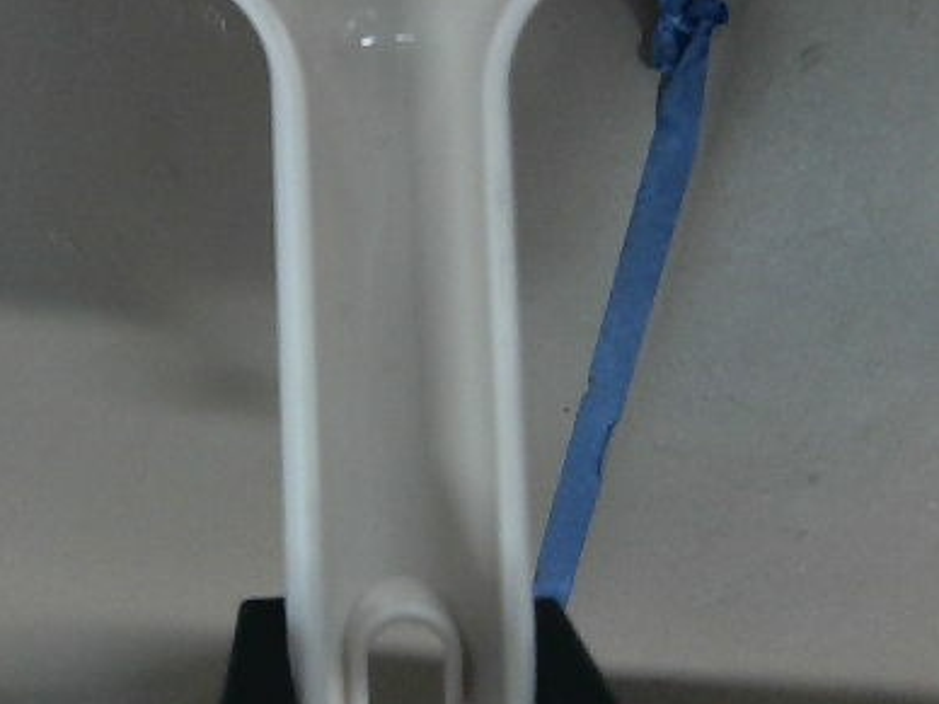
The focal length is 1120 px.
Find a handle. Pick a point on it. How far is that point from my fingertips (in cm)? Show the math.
Where the fingertips would meet: at (398, 672), depth ≈ 16.0 cm
Handle: at (405, 472), depth ≈ 14.9 cm
Forward = object depth - fingertip depth = 14.9 - 16.0 = -1.1 cm
Right of the fingertips ≈ 0.0 cm
Down from the fingertips ≈ -3.1 cm
Distance = √(forward² + right² + down²) = √((-1.1)² + 0.0² + (-3.1)²) = 3.3 cm
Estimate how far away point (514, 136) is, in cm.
23.6
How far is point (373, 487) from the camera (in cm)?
14.9
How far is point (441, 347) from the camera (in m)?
0.150
